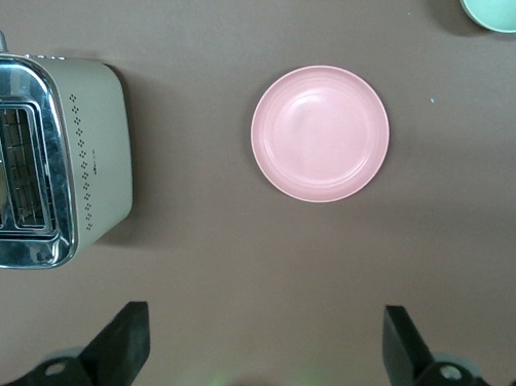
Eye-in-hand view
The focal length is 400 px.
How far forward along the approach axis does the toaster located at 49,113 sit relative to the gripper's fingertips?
I'd say 276 millimeters.
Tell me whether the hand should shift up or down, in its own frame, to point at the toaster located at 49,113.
Move up.
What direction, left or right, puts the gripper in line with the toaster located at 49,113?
Left, that's it.
